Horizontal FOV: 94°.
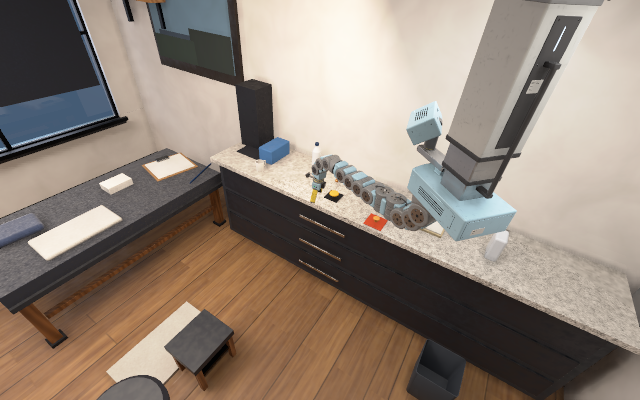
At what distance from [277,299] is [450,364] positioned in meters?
1.383

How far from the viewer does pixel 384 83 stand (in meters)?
2.020

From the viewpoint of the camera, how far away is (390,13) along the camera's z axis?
5.872 ft

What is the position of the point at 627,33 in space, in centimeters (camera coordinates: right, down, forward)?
(137.0, -74.2, 132.7)

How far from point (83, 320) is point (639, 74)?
3.752 m

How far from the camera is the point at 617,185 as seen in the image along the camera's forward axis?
5.308 ft

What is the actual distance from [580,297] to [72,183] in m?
4.744

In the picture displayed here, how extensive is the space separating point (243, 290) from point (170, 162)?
4.746ft

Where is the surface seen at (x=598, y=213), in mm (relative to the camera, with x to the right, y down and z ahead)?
(1619, 78, 1731)

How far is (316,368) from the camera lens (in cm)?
213.2

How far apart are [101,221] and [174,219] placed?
1048 millimetres

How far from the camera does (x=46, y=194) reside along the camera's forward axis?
3.284 metres

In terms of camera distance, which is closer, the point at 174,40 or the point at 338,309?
the point at 338,309

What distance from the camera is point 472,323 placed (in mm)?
1975

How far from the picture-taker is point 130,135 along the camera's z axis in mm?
3823

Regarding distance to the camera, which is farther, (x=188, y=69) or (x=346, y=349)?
(x=188, y=69)

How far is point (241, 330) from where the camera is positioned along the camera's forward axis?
7.608ft

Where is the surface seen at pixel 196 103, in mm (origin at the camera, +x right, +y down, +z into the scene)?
(-1334, -1042, 3217)

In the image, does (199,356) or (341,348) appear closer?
(199,356)

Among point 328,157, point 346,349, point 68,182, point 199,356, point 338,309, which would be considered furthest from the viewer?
point 68,182

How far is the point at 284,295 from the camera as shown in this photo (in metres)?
2.586

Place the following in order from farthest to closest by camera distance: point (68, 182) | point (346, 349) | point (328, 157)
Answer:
1. point (68, 182)
2. point (346, 349)
3. point (328, 157)

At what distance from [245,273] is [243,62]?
187.8 centimetres
